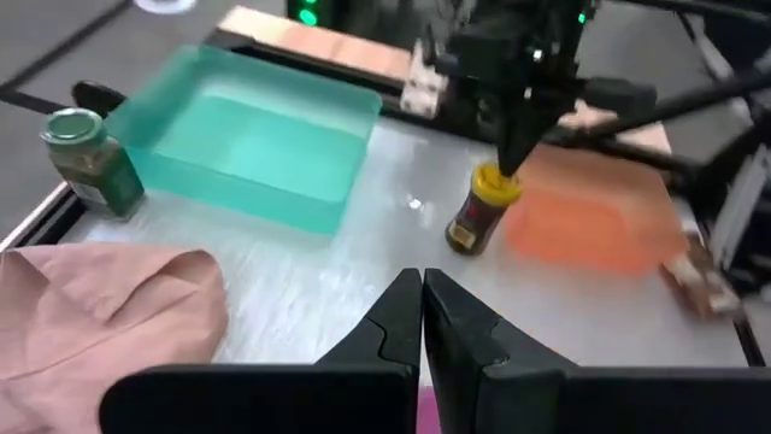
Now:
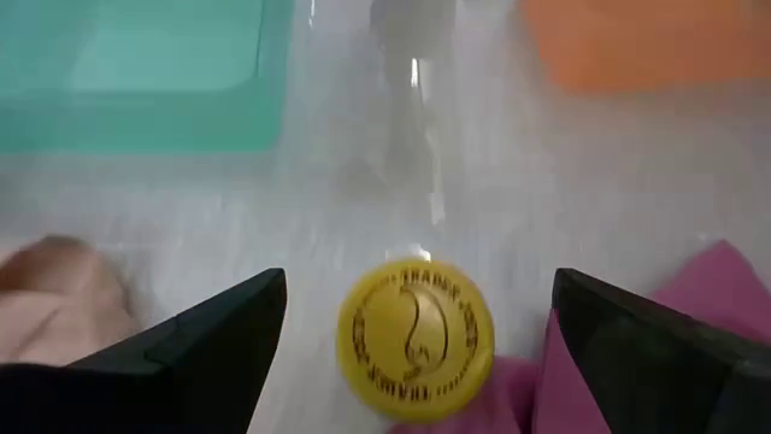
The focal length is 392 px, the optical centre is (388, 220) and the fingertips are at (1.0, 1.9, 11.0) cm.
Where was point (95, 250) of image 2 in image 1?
[218, 265]
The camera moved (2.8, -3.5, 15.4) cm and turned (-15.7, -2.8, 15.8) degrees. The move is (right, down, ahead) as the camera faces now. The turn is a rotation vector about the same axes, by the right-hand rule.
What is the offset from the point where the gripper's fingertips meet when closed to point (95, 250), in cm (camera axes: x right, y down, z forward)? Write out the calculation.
Match in image 1: (218, 265)
Lens distortion: small
Corrected for the turn = (218, 265) rotated by (15.7, 2.8, -15.8) degrees = (245, 199)
Disparity in x = 245 - 95 = 150 px
Pixels from centre = 245 - 388 = -143 px
Depth = (focal length * move right - pixels from centre * move ahead) / disparity = (392 * 2.8 - (-143) * 15.4) / 150 = (1097.6 - (-2202.2)) / 150 = 3299.8 / 150 = 22.0 cm
Right of the camera: about -16.7 cm
Down from the camera: about 1.7 cm
Offset = (right, down, depth) - fingertips = (-16.7, 1.7, 22.0) - (1.0, 1.9, 11.0) = (-17.7, -0.2, 11.0) cm
If I closed now, would that point be between the fingertips? no
